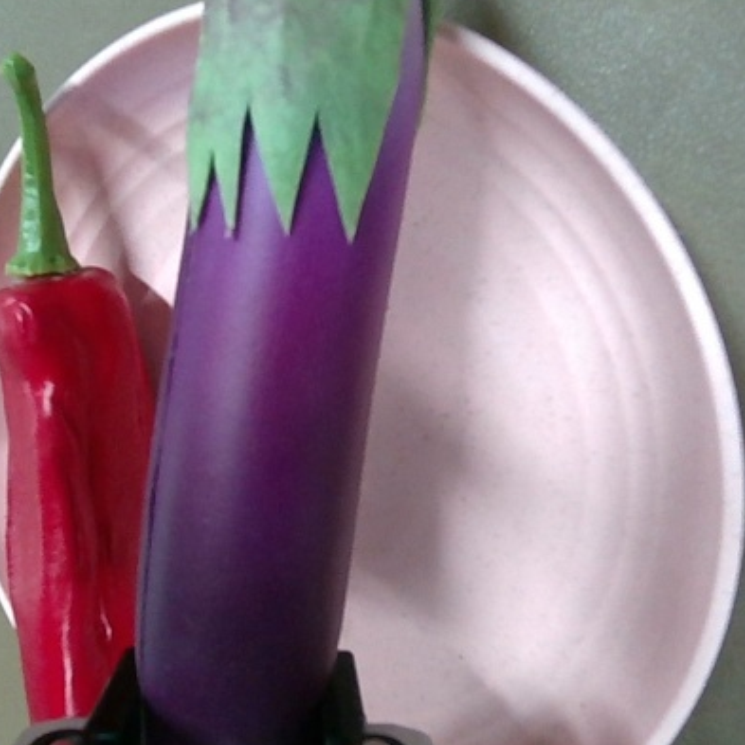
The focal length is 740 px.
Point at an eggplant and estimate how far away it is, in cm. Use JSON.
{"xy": [266, 391], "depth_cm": 11.6}
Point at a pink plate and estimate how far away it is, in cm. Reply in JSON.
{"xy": [552, 529], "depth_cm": 15.4}
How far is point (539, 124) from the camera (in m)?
0.125
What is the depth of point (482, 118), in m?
0.135
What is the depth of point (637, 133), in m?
0.136
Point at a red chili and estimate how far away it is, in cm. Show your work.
Position in the image: (63, 338)
Edge pixels: (3, 390), (146, 379)
Span in pixels = sqrt((146 - 3)^2 + (390 - 379)^2) = 143 px
Real span ≈ 3.5 cm
Distance from the camera = focal length * real span / span in pixels = 740 * 3.5 / 143 = 18.1 cm
